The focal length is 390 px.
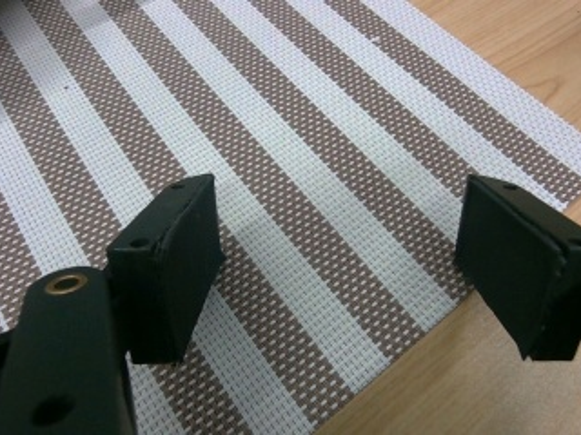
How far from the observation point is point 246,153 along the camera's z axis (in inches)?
4.67

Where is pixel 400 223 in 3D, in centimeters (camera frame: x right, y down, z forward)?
(3.0, 0.2, 10.6)

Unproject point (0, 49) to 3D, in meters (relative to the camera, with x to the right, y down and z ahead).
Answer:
(-0.100, -0.058, 0.141)

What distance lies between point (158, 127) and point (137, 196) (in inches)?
0.96

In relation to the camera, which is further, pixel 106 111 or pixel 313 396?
pixel 106 111

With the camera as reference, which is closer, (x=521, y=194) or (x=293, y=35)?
(x=521, y=194)

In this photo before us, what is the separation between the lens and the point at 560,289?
6.2cm

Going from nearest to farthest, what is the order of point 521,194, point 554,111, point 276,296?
1. point 521,194
2. point 276,296
3. point 554,111

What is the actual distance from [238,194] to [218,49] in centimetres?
5.9

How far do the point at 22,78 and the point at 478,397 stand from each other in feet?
0.54

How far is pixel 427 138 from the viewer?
4.67 inches

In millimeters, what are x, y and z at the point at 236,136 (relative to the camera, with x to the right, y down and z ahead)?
(-16, -25, 121)

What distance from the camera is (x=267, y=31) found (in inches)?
5.57

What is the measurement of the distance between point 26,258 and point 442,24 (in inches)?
6.05

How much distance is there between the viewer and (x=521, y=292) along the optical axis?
2.76 inches

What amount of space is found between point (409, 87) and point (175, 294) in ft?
0.33

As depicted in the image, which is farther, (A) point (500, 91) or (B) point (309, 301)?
(A) point (500, 91)

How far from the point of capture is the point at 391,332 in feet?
0.31

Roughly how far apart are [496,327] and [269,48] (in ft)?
0.37

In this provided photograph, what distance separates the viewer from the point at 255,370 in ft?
0.30

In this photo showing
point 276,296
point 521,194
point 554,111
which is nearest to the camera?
point 521,194

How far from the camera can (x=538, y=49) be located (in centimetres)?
13.4

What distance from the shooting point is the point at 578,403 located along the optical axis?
0.09 metres
